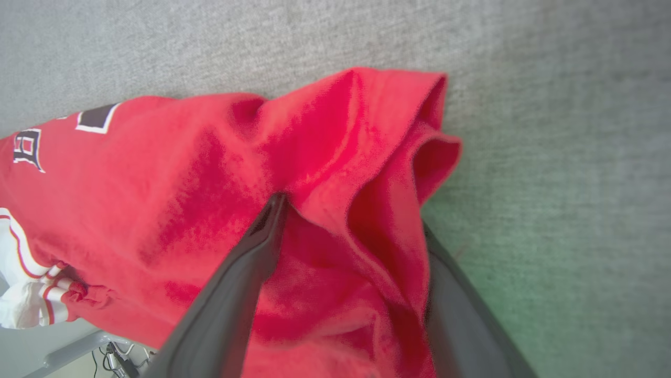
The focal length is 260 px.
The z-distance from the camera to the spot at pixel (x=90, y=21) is 13.4 centimetres.
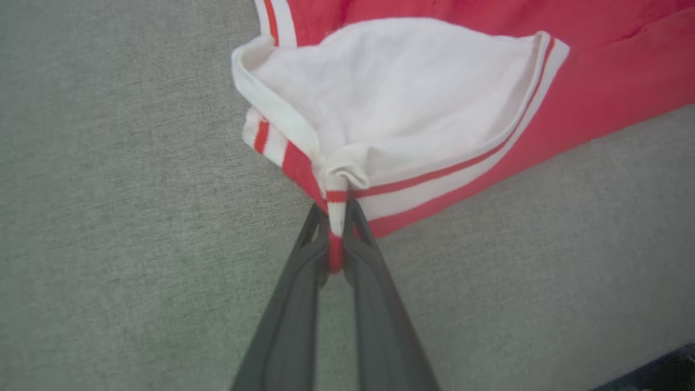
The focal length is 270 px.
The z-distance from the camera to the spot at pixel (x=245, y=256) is 12.1 centimetres.
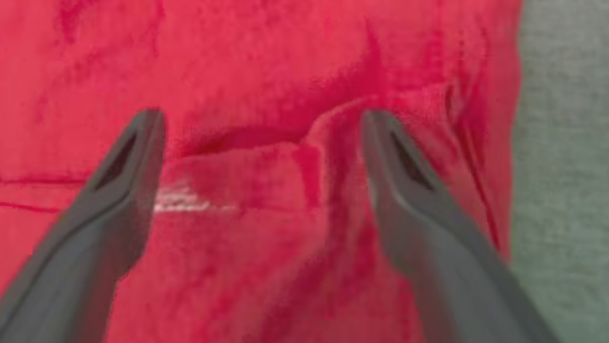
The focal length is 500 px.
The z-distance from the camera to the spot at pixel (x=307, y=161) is 11.4 centimetres.
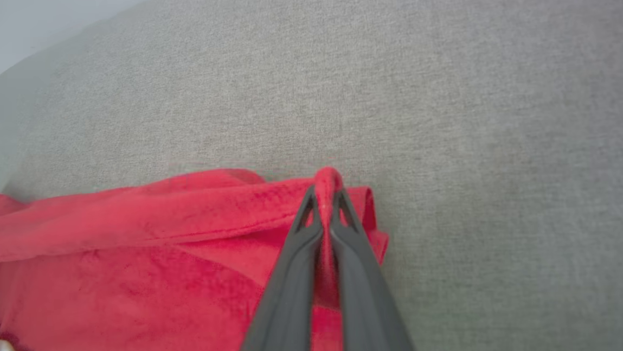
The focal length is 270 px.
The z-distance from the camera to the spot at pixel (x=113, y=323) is 19.0 centimetres.
